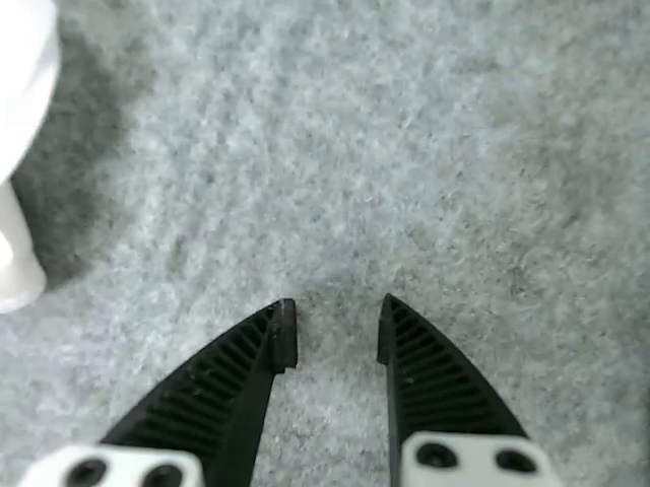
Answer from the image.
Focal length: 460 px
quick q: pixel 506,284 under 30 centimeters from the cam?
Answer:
Yes
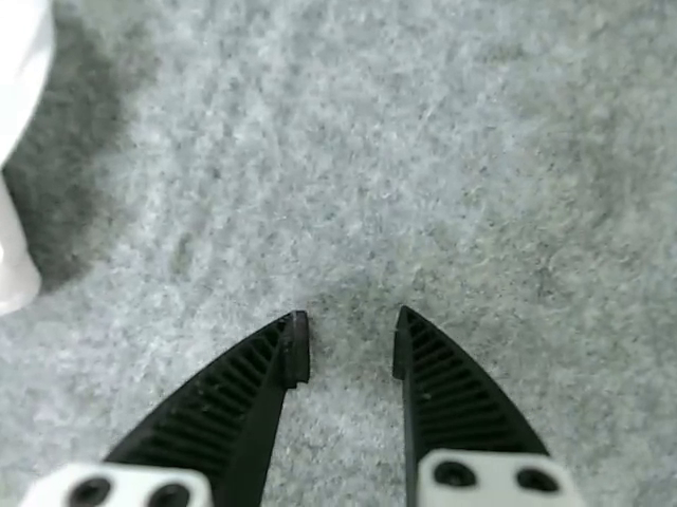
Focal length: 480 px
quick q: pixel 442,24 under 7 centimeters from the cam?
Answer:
No
